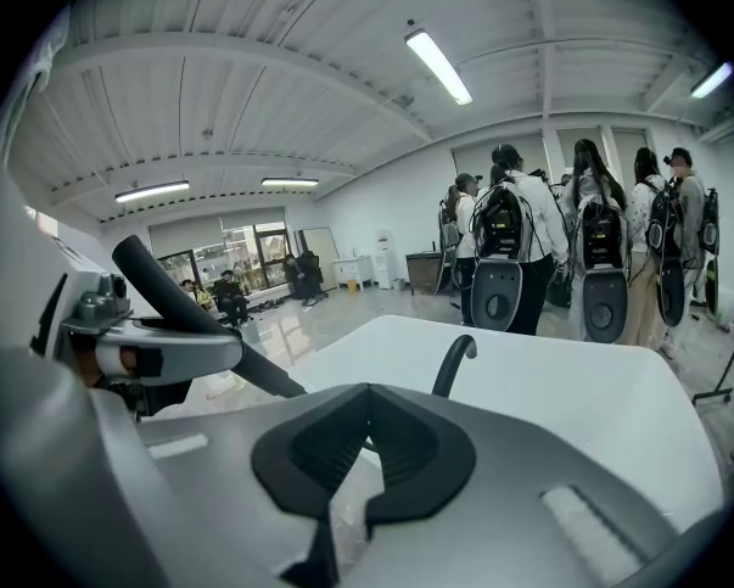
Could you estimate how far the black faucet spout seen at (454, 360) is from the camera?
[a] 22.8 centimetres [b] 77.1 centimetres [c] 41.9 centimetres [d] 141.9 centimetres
[a]
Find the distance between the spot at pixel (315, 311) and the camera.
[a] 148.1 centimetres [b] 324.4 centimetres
[b]
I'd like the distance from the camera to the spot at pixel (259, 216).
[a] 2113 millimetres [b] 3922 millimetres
[b]
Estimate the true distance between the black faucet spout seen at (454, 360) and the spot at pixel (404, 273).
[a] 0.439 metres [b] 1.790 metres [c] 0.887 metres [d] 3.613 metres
[d]
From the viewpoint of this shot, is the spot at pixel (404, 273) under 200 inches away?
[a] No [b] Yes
[b]
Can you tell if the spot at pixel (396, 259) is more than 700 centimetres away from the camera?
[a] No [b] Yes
[a]
